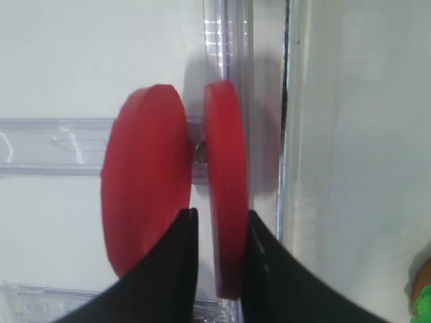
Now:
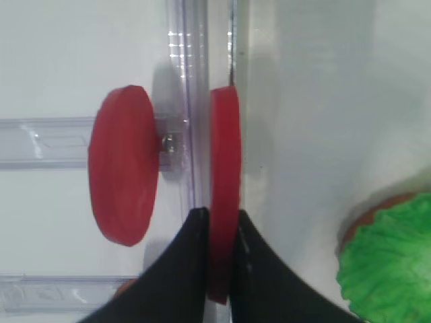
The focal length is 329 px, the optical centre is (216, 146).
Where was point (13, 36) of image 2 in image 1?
[26, 24]
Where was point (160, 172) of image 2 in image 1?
[193, 185]
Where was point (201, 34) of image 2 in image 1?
[246, 21]
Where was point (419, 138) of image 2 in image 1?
out of view
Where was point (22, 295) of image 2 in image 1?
[44, 308]
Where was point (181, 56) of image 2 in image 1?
[219, 44]
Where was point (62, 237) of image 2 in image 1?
[85, 250]
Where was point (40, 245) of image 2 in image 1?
[62, 258]
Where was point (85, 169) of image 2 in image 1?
hidden
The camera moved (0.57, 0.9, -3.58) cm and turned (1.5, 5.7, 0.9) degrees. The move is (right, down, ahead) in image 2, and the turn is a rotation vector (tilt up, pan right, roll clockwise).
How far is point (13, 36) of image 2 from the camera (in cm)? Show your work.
In image 1: (26, 24)
Lens distortion: small
With the camera's turn undone = (26, 24) rotated by (-1.5, -5.7, -0.9) degrees = (-20, 29)
Parallax in x = -20 − 13 = -33 px
Pixels from centre = -20 − 216 = -236 px
Depth = (focal length × move right − pixels from centre × move ahead) / parallax = (329 × 0.57 − (-236) × (-3.58)) / (-33) = (187.53 − 844.88) / (-33) = -657.35 / (-33) = 19.9 cm
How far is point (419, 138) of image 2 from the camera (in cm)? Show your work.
In image 1: out of view, so can't triangulate
Depth by eye ≈ 20.1 cm
